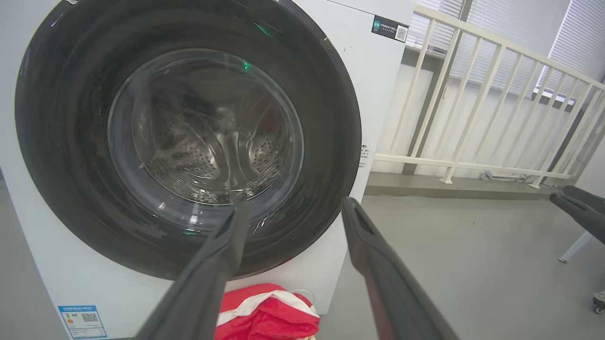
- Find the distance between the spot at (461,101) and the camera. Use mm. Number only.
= 1584
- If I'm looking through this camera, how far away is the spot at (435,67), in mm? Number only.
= 1498
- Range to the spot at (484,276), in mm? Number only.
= 927
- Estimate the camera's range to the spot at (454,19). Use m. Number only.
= 1.247
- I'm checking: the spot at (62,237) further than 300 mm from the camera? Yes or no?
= Yes.
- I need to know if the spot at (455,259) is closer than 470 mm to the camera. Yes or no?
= No.
